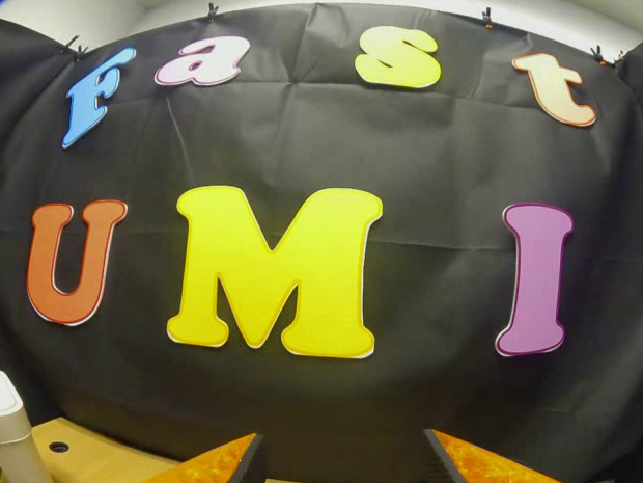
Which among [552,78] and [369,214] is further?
[552,78]

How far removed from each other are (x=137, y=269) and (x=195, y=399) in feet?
0.920

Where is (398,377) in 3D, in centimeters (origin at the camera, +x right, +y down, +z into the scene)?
(11.9, 23.6, 46.1)

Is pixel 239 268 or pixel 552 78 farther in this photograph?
pixel 552 78

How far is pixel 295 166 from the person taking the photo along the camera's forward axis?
1.790ft

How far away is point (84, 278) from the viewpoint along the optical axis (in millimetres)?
532

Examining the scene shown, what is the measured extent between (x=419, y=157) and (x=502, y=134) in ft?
0.636

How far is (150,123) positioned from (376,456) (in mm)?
866

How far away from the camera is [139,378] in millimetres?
496

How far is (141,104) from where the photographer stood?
23.71 inches

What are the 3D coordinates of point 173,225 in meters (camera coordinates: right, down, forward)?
(-0.257, -0.038, 0.538)

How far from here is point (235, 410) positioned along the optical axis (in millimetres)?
480

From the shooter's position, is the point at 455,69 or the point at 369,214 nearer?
the point at 369,214

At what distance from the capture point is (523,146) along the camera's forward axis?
0.530m

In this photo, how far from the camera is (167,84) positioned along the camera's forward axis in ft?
2.018

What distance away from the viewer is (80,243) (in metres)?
0.548

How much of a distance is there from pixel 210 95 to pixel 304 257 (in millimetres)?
445

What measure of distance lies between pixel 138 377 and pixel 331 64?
792 mm

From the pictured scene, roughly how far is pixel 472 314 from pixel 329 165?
357mm

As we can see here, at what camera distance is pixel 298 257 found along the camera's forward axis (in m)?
0.505

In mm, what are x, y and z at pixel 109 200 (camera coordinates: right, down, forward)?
(-424, -110, 561)
